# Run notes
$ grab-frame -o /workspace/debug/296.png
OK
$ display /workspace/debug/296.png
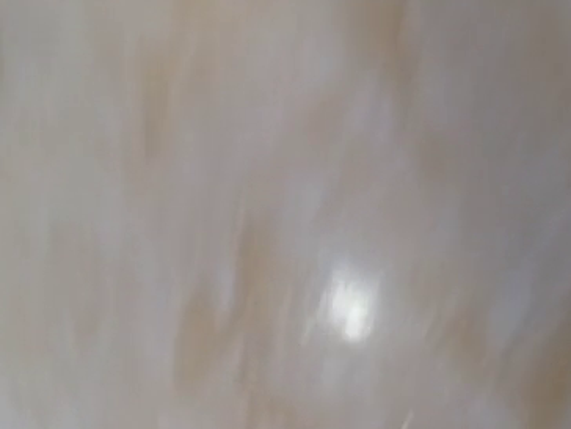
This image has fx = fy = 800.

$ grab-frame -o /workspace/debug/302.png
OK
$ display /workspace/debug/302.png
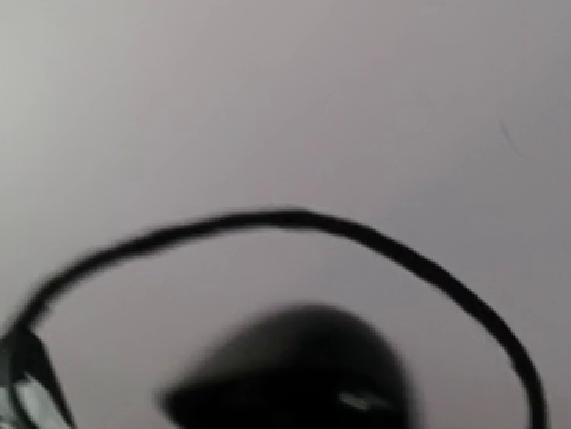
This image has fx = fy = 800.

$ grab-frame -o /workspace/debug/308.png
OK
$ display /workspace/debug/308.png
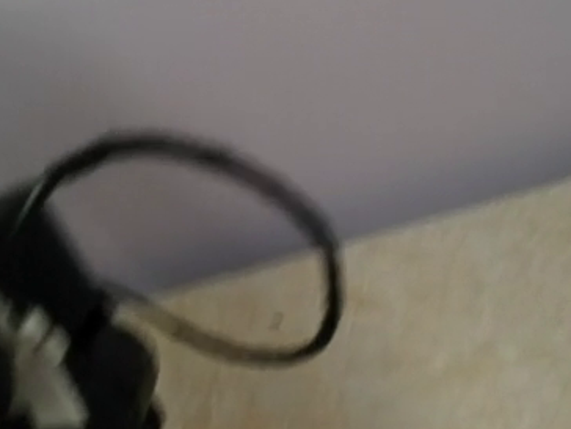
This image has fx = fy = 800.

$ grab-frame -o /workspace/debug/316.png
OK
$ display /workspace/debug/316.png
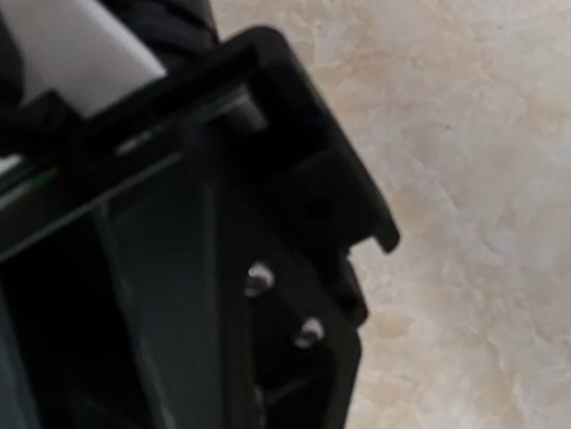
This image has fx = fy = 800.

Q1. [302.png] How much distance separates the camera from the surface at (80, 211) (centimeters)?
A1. 64.2

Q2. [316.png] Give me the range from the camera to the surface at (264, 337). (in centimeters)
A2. 14.9

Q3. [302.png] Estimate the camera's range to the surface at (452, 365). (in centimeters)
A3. 62.7

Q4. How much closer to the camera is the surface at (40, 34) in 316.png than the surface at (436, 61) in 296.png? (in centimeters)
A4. 10.0

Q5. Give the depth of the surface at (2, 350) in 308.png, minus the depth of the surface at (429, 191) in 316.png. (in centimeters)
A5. -20.4

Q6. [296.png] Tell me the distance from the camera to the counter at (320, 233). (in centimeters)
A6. 22.1

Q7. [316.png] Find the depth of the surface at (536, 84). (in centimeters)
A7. 46.9

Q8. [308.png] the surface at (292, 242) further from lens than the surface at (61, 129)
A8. yep

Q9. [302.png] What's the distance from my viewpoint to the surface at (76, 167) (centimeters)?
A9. 64.1

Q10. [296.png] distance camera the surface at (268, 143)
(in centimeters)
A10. 22.5

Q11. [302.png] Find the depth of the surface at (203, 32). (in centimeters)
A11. 62.9

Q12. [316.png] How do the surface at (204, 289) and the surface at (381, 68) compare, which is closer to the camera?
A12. surface at (204, 289)

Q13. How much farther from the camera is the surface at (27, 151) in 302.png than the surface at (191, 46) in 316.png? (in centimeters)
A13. 44.6

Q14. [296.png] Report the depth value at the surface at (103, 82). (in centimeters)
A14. 22.5

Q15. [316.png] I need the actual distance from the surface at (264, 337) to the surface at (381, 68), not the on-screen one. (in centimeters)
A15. 37.6

